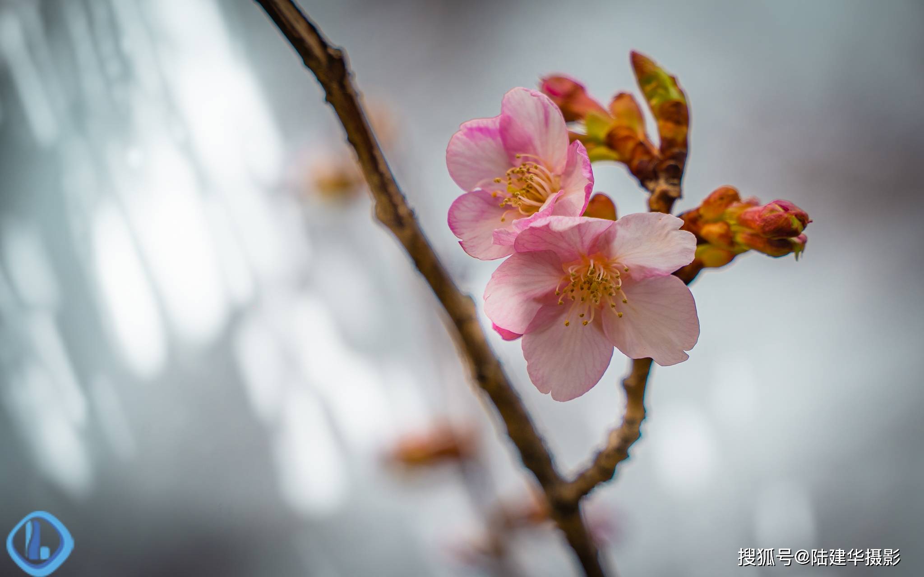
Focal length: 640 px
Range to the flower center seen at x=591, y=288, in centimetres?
Roughly 10.1 centimetres.
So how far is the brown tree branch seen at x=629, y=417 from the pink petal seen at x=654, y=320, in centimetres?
Roughly 2.2 centimetres.
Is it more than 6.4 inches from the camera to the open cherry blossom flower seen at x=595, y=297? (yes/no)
No.
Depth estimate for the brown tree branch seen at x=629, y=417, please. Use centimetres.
Roughly 11.0 centimetres.
